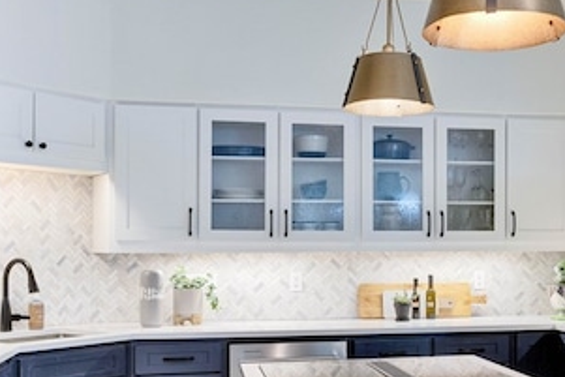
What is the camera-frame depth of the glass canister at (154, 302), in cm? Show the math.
Opposite edges: (152, 269), (152, 327)
True size parallel to the image plane ≈ 31.2 cm
Size in pixels = 327 - 269 = 58 px
Focal length ≈ 790 px
Depth = focal length × true size / size in pixels = 790 × 31.2 / 58 = 425.0 cm
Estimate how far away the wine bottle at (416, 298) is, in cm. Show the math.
Opposite edges: (415, 277), (415, 319)
True size parallel to the image plane ≈ 24.7 cm
Size in pixels = 319 - 277 = 42 px
Depth = focal length × true size / size in pixels = 790 × 24.7 / 42 = 464.6 cm
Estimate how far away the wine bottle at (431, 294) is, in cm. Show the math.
Opposite edges: (430, 274), (430, 319)
True size parallel to the image plane ≈ 26.4 cm
Size in pixels = 319 - 274 = 45 px
Depth = focal length × true size / size in pixels = 790 × 26.4 / 45 = 463.5 cm
